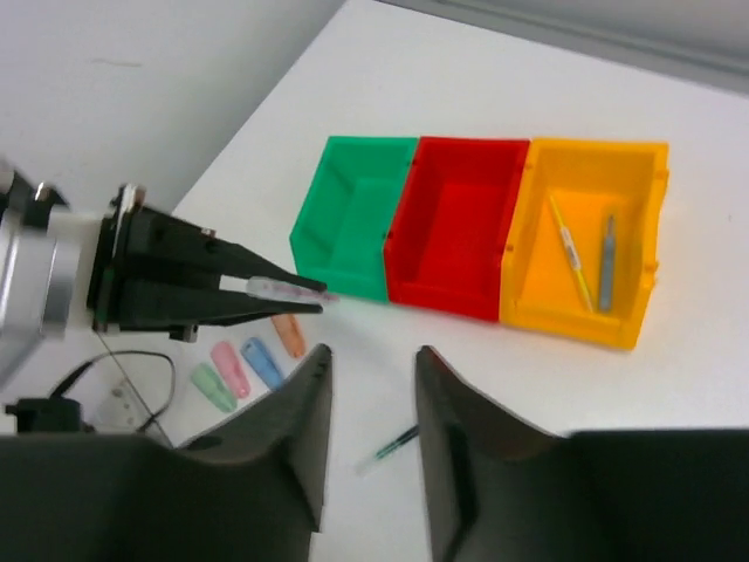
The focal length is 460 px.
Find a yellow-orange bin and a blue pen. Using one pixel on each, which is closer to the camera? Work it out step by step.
Yellow-orange bin: at (602, 184), depth ≈ 46.2 cm
Blue pen: at (255, 354), depth ≈ 56.6 cm
Comparison: 46.2 < 56.6
Closer to the camera: yellow-orange bin
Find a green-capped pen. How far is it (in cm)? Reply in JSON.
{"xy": [204, 377], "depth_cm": 58.6}
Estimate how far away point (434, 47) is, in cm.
65.5
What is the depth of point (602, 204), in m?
0.473
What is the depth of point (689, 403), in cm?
38.7
